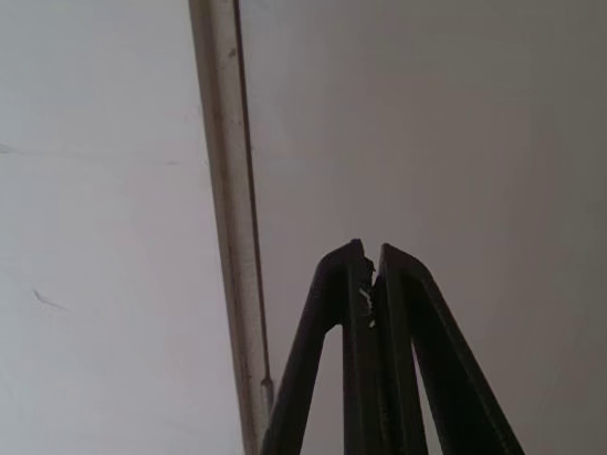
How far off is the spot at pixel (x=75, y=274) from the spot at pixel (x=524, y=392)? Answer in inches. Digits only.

21

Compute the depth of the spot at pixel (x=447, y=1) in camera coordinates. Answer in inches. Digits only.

24

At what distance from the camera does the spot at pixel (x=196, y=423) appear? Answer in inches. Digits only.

37

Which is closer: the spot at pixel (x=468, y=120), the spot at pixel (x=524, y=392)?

spot at pixel (x=468, y=120)

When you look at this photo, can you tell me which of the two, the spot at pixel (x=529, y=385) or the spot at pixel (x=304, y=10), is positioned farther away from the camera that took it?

spot at pixel (x=529, y=385)

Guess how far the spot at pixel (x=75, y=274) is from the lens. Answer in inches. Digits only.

32

